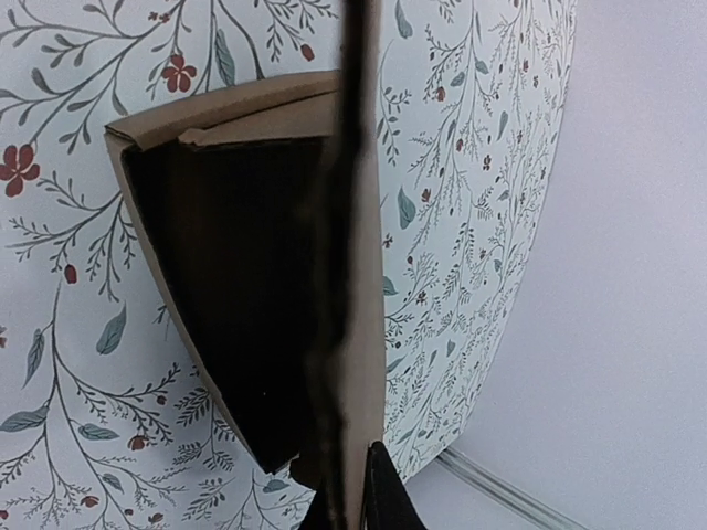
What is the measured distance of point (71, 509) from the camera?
144 millimetres

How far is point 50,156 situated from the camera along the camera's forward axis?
10.3 centimetres

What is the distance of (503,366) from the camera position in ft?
1.94

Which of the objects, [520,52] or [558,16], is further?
[558,16]

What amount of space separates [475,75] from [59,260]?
1.009ft

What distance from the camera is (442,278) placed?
350 millimetres

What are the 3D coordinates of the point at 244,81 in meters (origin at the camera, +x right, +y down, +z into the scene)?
(-0.049, -0.081, 0.150)

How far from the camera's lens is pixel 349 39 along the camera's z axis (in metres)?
0.17

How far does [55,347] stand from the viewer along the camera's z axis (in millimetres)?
125

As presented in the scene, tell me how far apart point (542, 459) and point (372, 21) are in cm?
68.6

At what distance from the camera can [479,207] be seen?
356 mm

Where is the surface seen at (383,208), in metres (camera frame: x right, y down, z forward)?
(0.019, -0.036, 0.249)

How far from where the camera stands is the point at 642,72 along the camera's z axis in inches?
14.64

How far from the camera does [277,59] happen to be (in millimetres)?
156

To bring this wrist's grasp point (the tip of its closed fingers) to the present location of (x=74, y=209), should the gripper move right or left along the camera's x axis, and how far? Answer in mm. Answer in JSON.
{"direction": "left", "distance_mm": 110}

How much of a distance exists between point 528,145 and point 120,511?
51.8 cm

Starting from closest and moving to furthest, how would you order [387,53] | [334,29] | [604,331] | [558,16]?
1. [334,29]
2. [387,53]
3. [558,16]
4. [604,331]

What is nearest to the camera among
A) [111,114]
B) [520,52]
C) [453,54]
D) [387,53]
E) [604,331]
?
[111,114]

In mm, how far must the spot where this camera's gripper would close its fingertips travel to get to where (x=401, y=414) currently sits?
336

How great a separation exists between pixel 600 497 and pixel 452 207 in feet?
1.93

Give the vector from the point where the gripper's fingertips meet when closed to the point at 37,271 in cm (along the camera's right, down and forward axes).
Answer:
(-12.7, -4.9, 1.9)

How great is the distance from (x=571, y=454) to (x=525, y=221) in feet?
1.33

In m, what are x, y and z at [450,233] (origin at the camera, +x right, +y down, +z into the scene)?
(0.085, -0.026, 0.329)

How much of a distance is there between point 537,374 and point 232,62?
602mm

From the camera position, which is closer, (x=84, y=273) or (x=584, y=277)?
(x=84, y=273)

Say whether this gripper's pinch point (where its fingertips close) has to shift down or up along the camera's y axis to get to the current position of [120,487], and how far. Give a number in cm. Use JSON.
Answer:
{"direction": "down", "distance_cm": 8.2}

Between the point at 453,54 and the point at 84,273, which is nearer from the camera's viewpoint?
the point at 84,273
